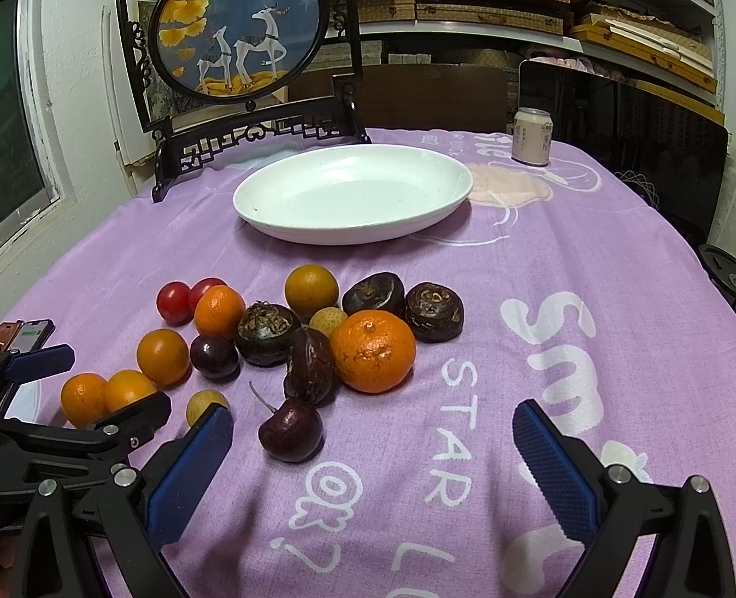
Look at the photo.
At which pixel can you see a drink can, and how far away, in mm? If something is missing from the image, reply unknown.
column 533, row 136, 430 mm

depth of the empty white oval plate at pixel column 352, row 198
I need it in mm. A rough figure will do. Digits only. If something is missing from the image, reply unknown.
367

Is the spot at column 115, row 458 nearer the camera than the black stand at pixel column 240, row 45, or is it the reverse? If something is missing from the image, reply unknown.
spot at column 115, row 458

